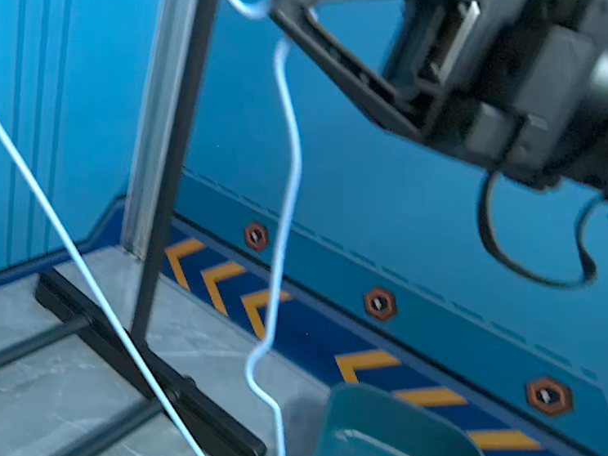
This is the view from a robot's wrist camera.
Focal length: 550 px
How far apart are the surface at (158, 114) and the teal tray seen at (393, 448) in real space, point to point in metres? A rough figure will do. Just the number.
0.56
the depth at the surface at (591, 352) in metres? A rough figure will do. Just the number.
0.72
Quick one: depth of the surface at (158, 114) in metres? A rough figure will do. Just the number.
0.87
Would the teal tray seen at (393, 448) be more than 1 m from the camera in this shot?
no
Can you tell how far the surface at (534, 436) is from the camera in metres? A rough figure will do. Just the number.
0.76
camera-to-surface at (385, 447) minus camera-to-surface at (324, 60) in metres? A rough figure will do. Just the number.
0.47
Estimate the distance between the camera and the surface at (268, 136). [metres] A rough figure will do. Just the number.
0.83
